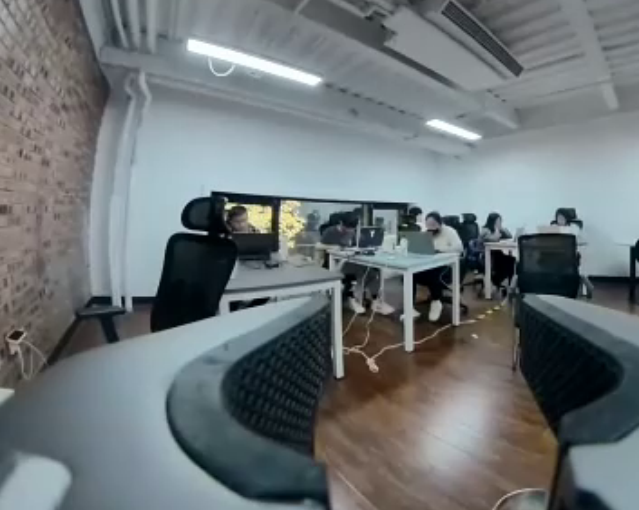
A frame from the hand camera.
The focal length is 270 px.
| the surface at [292, 28] range from camera | 7.1 ft |
| the surface at [218, 165]–the surface at [200, 134] distance | 1.4 ft |
| the surface at [504, 277] distance to camera | 10.4 ft |
| depth reading for the surface at [371, 277] | 10.3 ft |
